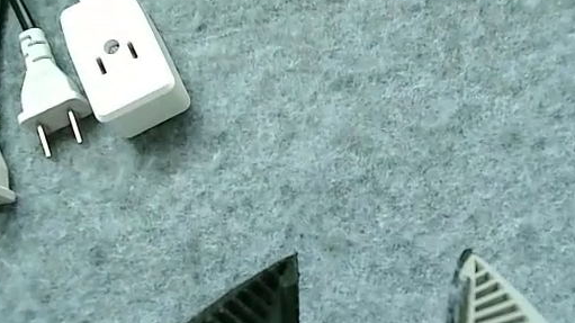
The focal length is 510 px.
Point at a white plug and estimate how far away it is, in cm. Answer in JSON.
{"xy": [135, 89], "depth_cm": 17.1}
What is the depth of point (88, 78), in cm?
17.4
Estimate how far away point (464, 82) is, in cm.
18.5
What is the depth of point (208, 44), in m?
0.20
